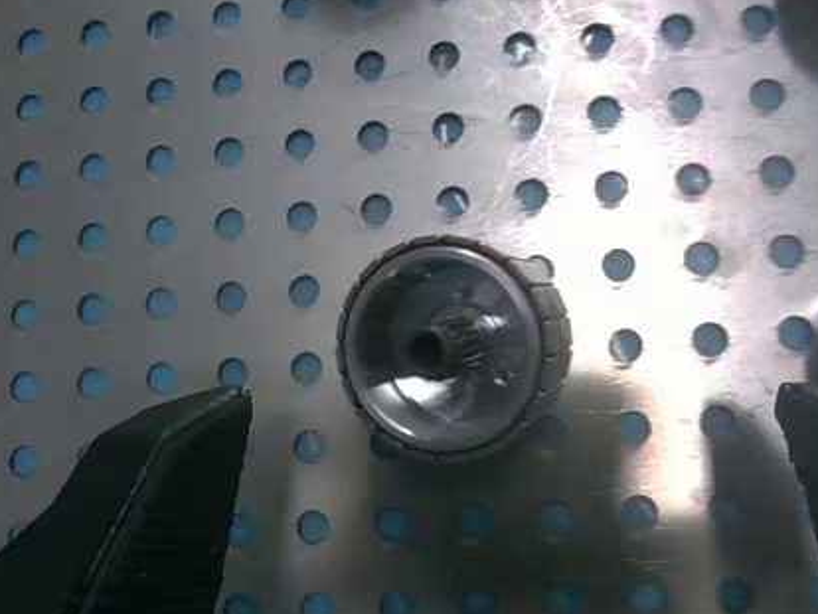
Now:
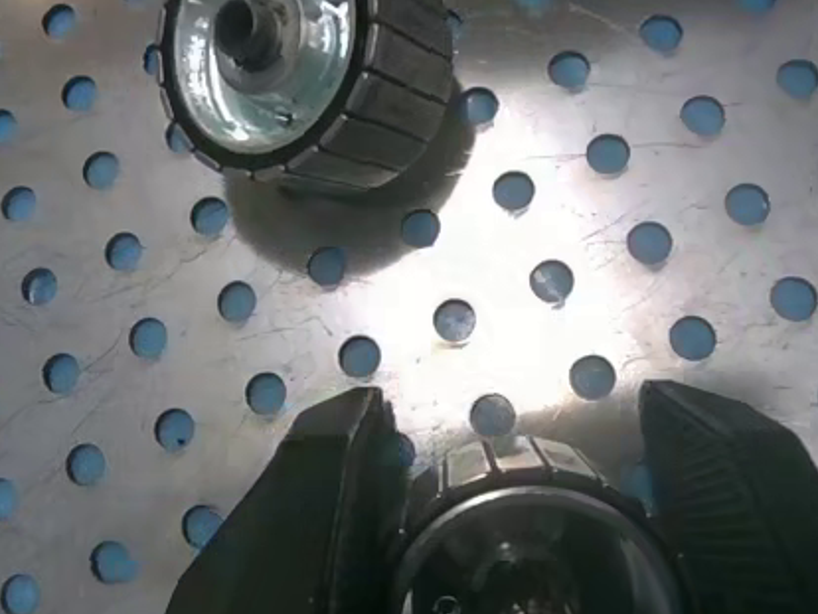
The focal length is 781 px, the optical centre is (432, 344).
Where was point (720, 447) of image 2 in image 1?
on the gripper
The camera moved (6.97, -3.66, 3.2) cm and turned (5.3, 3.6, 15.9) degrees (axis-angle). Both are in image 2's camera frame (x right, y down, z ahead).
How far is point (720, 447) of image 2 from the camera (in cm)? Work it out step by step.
Same point in image 1: it moves with the camera, so can't triangulate
Depth ≈ 8.7 cm
